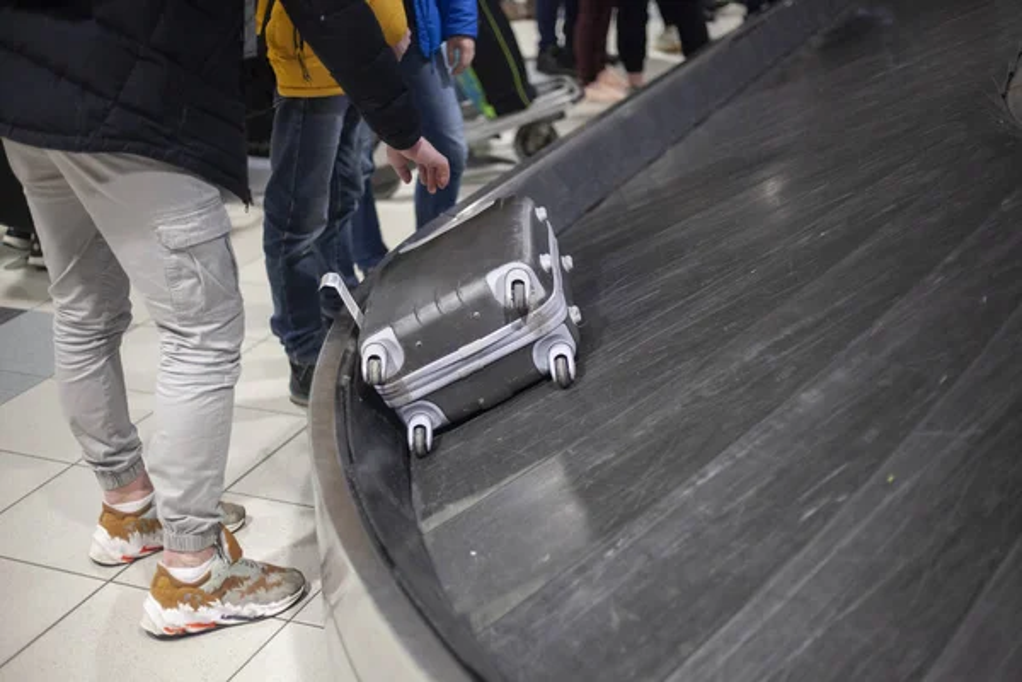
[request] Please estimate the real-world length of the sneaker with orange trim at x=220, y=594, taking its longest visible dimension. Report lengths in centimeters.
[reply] 31 cm
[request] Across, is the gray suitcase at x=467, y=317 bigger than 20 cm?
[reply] Yep
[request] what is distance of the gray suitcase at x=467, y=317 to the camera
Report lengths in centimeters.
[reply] 290 cm
